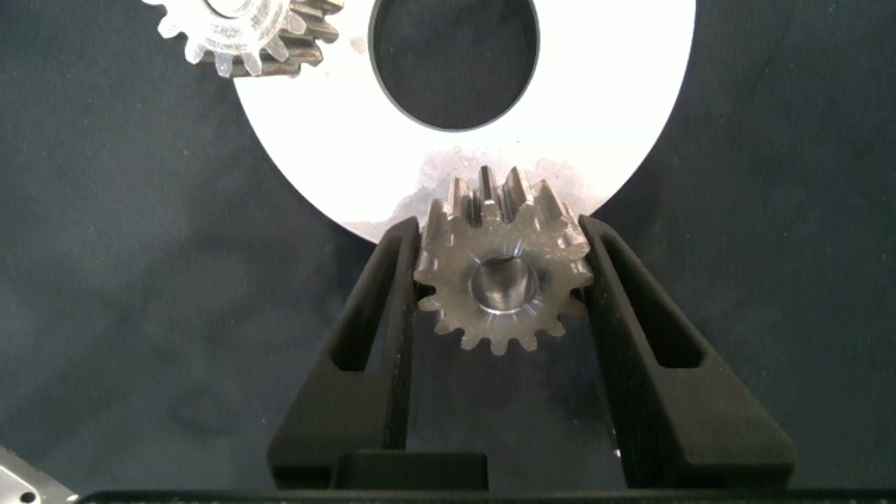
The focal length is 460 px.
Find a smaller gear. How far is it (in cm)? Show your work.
Pixel: (499, 280)
Edges: (423, 245), (591, 278)
Span in pixels = sqrt((591 - 423)^2 + (278 - 245)^2) = 171 px
Physical span ≈ 3.9 cm
Distance from the camera = focal length * physical span / span in pixels = 460 * 3.9 / 171 = 10.5 cm
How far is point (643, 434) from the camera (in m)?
0.076
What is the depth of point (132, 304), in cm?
18.3
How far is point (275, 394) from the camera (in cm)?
19.5
